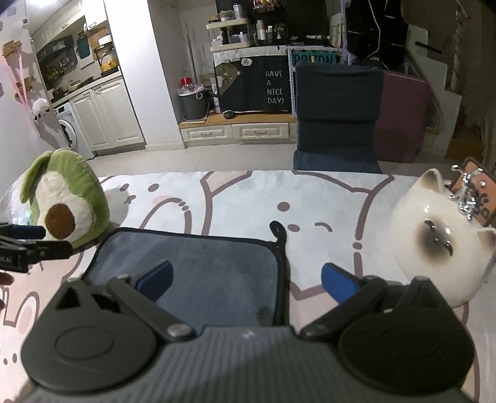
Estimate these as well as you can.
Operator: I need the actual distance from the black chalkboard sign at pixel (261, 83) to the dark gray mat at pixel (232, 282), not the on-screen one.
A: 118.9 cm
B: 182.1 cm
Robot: B
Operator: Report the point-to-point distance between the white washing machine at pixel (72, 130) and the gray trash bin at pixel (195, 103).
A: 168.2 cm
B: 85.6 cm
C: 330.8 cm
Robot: A
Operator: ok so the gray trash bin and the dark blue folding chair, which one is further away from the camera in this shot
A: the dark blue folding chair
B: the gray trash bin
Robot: B
